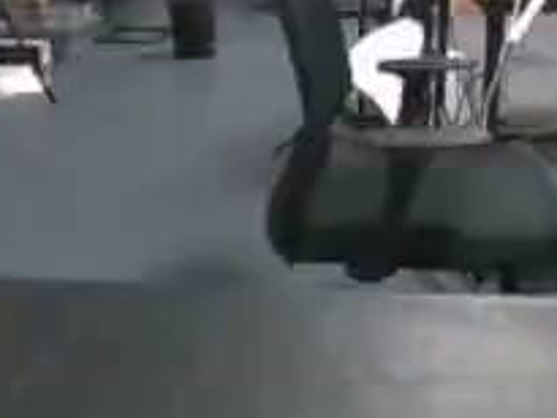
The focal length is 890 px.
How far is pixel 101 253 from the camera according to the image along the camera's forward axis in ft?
8.91

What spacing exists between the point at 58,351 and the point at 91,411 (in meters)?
0.07

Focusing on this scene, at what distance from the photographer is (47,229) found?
2.91m

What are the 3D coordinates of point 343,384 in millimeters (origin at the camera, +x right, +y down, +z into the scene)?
(35, 95, 476)

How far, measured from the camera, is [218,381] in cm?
48.1

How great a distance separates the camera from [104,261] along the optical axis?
2675 mm

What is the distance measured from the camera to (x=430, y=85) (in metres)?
1.93

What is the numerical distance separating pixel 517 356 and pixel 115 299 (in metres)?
0.26

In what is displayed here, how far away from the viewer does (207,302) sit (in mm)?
572

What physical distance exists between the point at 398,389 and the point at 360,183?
1.14 m

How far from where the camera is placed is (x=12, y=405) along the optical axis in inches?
18.09

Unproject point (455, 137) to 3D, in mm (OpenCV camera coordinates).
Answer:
(289, -116, 1494)

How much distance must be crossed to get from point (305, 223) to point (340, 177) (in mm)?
103

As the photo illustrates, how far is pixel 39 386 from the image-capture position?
47.7 centimetres

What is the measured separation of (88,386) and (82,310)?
9.1cm

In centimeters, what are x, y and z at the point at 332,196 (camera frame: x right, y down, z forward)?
(9.4, -2.0, 159.7)

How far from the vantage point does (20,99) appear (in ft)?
14.68
